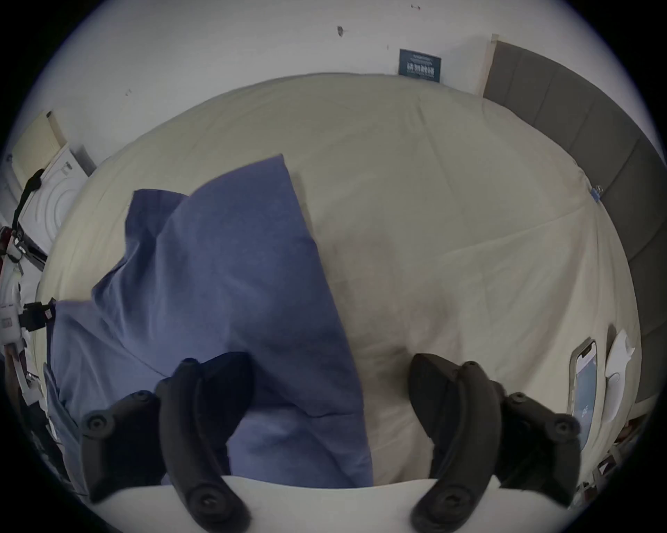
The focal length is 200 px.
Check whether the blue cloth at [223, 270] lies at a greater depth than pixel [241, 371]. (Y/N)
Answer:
Y
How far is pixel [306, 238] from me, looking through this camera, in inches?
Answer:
about 4.8 in
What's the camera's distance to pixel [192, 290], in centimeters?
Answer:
about 11.2 cm
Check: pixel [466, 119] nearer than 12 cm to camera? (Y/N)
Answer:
N
